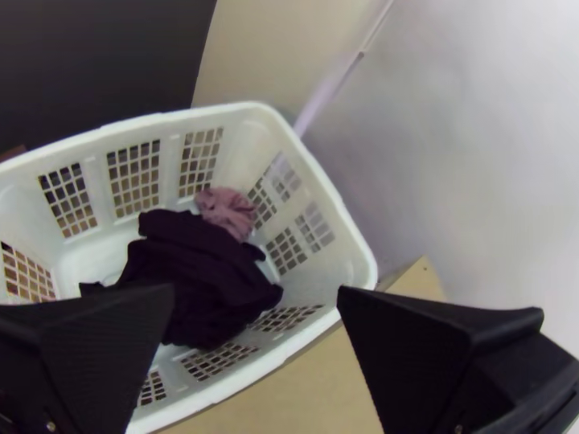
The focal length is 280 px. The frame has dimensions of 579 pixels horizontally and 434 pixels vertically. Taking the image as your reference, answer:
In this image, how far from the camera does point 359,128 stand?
0.597m

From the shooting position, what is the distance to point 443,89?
41.5 centimetres

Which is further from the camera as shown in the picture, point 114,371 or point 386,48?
point 386,48

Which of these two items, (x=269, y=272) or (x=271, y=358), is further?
(x=269, y=272)

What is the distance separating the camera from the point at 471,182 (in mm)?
443

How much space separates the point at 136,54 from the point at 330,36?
694mm

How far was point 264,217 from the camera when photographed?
61.6 centimetres

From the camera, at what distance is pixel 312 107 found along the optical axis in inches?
26.11

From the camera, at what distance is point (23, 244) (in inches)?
11.46

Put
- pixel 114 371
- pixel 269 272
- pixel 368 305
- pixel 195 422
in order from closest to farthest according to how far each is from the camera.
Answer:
pixel 114 371
pixel 368 305
pixel 195 422
pixel 269 272

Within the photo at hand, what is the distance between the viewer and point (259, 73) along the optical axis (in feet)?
2.447

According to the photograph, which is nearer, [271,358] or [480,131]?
[271,358]

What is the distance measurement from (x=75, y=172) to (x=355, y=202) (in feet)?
2.012

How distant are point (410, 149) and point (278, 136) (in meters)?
0.271

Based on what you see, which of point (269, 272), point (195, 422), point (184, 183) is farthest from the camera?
point (269, 272)

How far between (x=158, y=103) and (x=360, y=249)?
1041mm

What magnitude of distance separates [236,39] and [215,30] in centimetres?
14.5

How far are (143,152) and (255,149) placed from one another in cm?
22.7

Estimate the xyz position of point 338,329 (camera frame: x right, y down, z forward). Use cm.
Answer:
(7.2, 15.6, 36.0)

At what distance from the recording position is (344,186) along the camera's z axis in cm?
69.3

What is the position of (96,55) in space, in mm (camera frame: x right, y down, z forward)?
(-629, -561, 652)

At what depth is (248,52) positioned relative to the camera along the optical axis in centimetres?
74.4

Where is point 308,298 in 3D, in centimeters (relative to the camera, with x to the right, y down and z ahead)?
(3.8, 15.4, 51.0)
